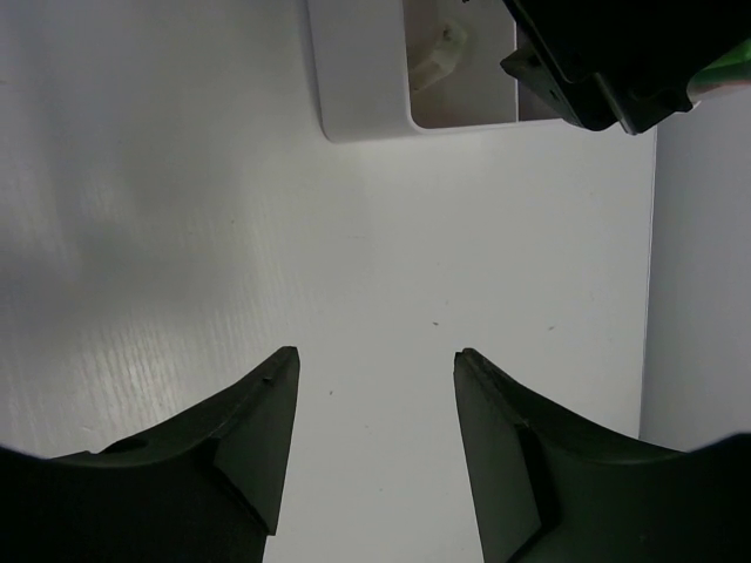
What is the depth gap between the gripper fingertips and the white organiser @ 360,35, along the approach direction only?
1) 0.244 meters
2) 0.424 meters
3) 0.140 meters
3) 0.140 meters
how far left-right is the white organiser @ 360,35 relative to the hand
[m]
Left 0.006 meters.
